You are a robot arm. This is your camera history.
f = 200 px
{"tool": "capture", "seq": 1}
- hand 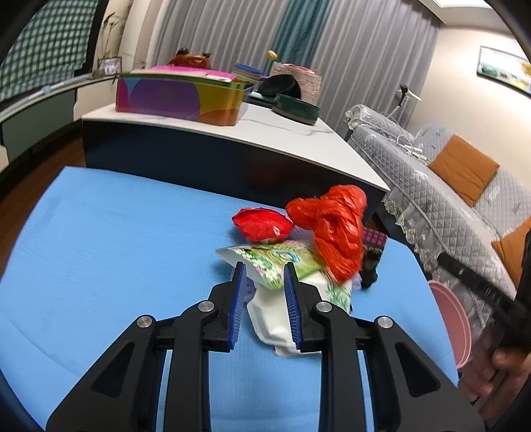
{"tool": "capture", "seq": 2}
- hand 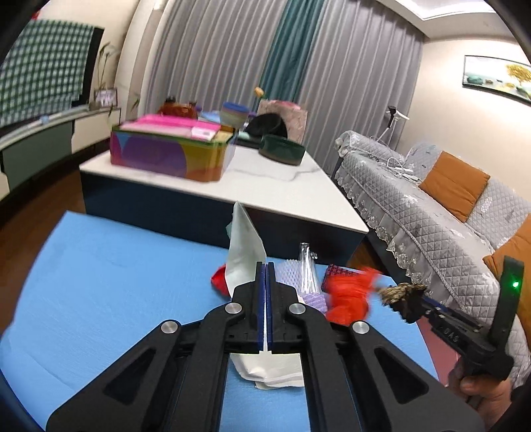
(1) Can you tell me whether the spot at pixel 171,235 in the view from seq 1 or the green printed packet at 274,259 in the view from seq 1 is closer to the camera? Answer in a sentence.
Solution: From the camera's viewpoint, the closer of the spot at pixel 171,235 in the view from seq 1 and the green printed packet at 274,259 in the view from seq 1 is the green printed packet at 274,259 in the view from seq 1.
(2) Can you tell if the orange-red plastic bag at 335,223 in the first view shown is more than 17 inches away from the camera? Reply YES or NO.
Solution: NO.
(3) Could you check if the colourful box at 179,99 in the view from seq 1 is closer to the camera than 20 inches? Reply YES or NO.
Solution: YES.
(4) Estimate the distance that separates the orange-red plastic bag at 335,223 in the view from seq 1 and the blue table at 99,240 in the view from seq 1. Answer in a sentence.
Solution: A straight line from the orange-red plastic bag at 335,223 in the view from seq 1 to the blue table at 99,240 in the view from seq 1 would be 10.8 inches long.
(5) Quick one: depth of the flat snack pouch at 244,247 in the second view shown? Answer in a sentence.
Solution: The estimated depth of the flat snack pouch at 244,247 in the second view shown from the camera is 5.8 inches.
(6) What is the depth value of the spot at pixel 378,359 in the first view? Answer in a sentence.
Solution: The spot at pixel 378,359 in the first view sits 2.0 inches from the camera.
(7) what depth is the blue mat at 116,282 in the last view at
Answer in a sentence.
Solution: The z-distance from the camera to the blue mat at 116,282 in the last view is 8.9 inches.
